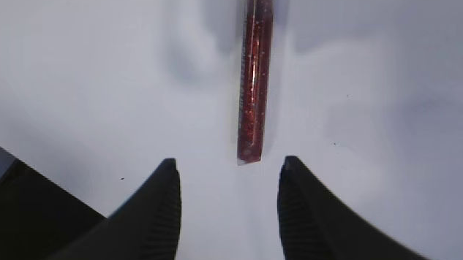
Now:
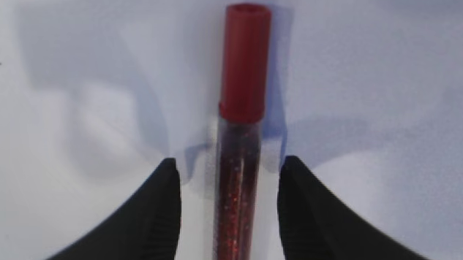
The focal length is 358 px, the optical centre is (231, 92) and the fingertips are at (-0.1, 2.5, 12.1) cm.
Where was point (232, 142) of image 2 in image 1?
[254, 2]
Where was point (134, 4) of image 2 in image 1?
out of view
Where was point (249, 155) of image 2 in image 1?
[266, 12]
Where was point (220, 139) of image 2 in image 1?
[246, 2]
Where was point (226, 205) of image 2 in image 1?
[249, 54]
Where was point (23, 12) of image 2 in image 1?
out of view
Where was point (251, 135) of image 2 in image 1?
out of view
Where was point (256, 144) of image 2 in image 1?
[270, 5]
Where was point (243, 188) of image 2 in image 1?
[262, 39]
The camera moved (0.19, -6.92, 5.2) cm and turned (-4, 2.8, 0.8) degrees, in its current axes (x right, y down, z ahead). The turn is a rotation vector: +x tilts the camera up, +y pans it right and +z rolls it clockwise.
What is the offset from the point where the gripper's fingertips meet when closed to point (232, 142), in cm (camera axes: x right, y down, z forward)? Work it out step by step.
Match in image 1: (254, 2)
Lens distortion: small
Without the rotation = (254, 2) rotated by (4, -2.8, -0.8) degrees = (235, -25)
Disparity in y = -25 - 142 = -167 px
Pixels from centre = -25 - 92 = -117 px
Depth = (focal length * move down - pixels from centre * move ahead) / disparity = (358 * (-6.92) - (-117) * 5.2) / (-167) = (-2477.36 - (-608.4)) / (-167) = -1868.96 / (-167) = 11.2 cm
Right of the camera = (x - centre x) * depth / focal length = (232 - 231) * 11.2 / 358 = 0.0 cm
Down from the camera = (y - centre y) * depth / focal length = (142 - 92) * 11.2 / 358 = 1.6 cm
From the fingertips = (right, down, depth) - fingertips = (0.0, 1.6, 11.2) - (-0.1, 2.5, 12.1) = (0.1, -0.9, -0.9) cm
Between the fingers? maybe
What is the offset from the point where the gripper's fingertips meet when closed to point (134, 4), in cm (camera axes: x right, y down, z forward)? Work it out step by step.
Match in image 1: out of view, so can't triangulate
Depth by eye: about 10.4 cm
Right of the camera = (x - centre x) * depth / focal length = (134 - 231) * 10.4 / 358 = -2.8 cm
Down from the camera = (y - centre y) * depth / focal length = (4 - 92) * 10.4 / 358 = -2.6 cm
From the fingertips = (right, down, depth) - fingertips = (-2.8, -2.6, 10.4) - (-0.1, 2.5, 12.1) = (-2.7, -5.1, -1.7) cm
Between the fingers? no
